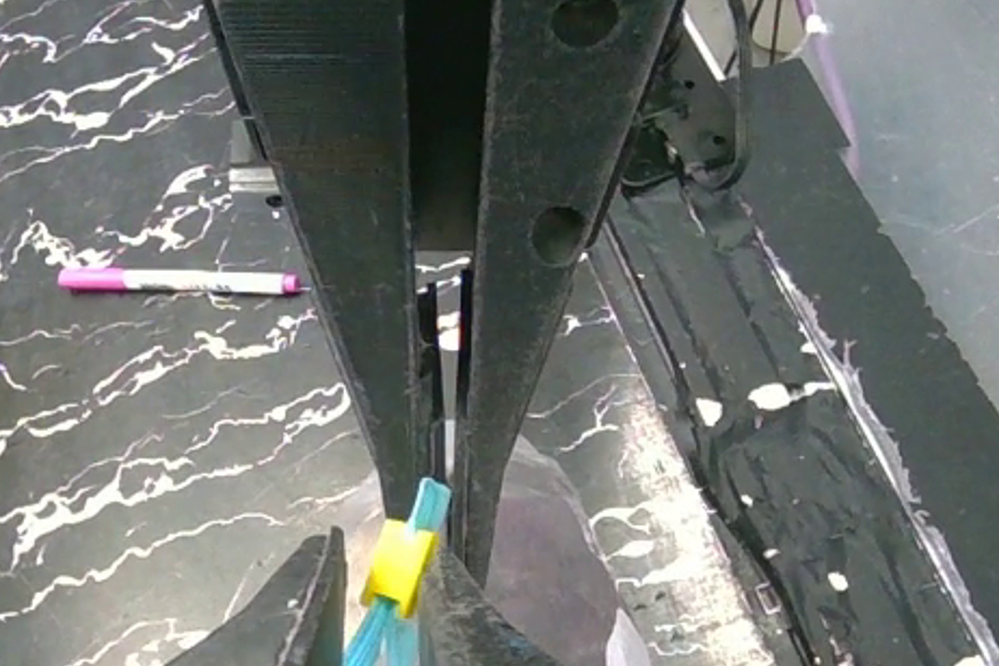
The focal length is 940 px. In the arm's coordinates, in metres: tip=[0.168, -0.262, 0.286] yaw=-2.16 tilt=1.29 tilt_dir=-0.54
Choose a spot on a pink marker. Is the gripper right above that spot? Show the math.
Pink marker: at (124, 282)
Where the gripper would land: (379, 572)
Offset right in the picture ≈ -0.198 m
Offset up in the picture ≈ 0.256 m
Picture right, in the arm's axes = (cos(yaw), sin(yaw)) = (cos(-2.16), sin(-2.16)) = (-0.556, -0.831)
Picture up, in the arm's axes = (-sin(yaw), cos(yaw)) = (0.831, -0.556)
Move = offset right × picture right + offset up × picture up = -0.198 × (-0.556, -0.831) + 0.256 × (0.831, -0.556) = (0.323, 0.022) m
Target = tip + move = (0.168, -0.262) + (0.323, 0.022) = (0.491, -0.240) m
Distance to move = √(0.323² + 0.022²) = 0.324 m
Lined up (within 0.02 m)? 0.324 ≥ 0.02, so no
